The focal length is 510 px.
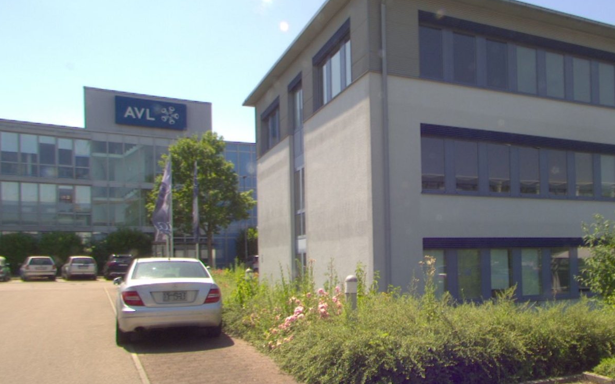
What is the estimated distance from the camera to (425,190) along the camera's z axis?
14.8 m

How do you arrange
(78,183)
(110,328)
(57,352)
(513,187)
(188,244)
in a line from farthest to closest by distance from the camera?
(188,244)
(78,183)
(513,187)
(110,328)
(57,352)

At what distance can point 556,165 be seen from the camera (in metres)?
16.7

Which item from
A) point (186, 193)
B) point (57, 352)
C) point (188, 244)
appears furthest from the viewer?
point (188, 244)

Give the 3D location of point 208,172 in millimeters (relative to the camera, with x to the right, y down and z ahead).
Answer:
(-7578, -1411, 41168)

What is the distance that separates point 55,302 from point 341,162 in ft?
34.2

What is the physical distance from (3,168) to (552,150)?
129 ft

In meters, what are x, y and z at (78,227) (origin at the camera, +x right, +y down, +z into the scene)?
(-18.11, 2.86, 42.89)

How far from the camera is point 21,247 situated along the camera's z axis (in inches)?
1494

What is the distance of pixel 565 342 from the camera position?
19.2 feet

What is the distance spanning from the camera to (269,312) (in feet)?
28.9

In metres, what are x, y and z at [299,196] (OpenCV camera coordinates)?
(-0.28, 0.19, 21.39)

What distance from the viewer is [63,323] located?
38.9ft

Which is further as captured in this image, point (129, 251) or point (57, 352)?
point (129, 251)

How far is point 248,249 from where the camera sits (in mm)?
43885

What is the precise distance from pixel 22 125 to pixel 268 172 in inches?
1051

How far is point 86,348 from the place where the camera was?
855 centimetres

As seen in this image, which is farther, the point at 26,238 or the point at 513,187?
the point at 26,238

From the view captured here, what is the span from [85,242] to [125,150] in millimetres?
9339

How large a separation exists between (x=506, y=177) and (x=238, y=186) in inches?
1069

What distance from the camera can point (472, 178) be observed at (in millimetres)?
15509

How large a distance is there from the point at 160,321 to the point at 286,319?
205 cm

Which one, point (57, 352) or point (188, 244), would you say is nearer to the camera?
point (57, 352)
